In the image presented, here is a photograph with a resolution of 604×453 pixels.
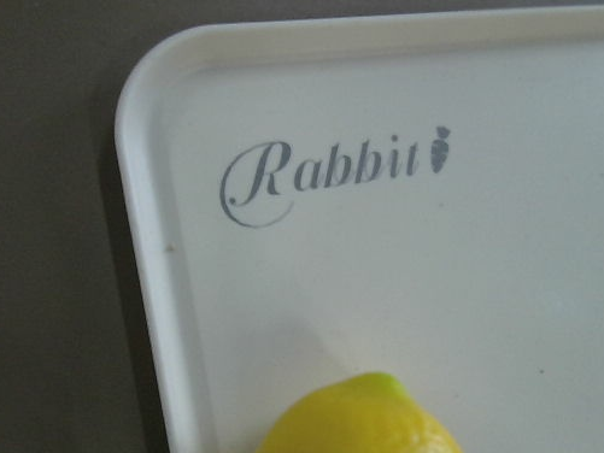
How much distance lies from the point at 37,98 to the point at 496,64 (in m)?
0.162

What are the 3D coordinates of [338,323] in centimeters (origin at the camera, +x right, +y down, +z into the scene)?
(1.2, 3.2, 18.2)

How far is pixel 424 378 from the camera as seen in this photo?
0.612 feet

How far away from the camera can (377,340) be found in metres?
0.184

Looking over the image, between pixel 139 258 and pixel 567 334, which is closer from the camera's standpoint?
pixel 139 258

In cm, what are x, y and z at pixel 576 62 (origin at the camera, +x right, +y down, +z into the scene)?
(10.9, -6.5, 22.8)

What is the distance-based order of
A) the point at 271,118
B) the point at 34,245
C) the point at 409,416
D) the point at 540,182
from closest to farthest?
the point at 409,416, the point at 34,245, the point at 271,118, the point at 540,182

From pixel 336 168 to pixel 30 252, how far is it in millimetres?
100

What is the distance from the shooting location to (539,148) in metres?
0.216

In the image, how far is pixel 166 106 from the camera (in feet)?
0.587

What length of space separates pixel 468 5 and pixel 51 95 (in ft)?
0.507

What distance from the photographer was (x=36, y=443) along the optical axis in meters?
0.159

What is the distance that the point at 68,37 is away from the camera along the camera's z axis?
17.7 centimetres

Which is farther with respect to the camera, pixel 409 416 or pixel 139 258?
pixel 139 258

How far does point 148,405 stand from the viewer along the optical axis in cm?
16.9

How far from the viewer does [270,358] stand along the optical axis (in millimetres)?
174

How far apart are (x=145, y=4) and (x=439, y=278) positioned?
0.439ft

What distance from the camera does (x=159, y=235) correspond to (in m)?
0.172

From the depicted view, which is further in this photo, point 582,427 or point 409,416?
point 582,427

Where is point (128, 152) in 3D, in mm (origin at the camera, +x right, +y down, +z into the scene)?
(-53, -23, 171)

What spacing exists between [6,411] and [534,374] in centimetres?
17.4

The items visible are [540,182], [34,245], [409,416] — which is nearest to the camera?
[409,416]

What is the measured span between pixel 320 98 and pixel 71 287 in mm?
101
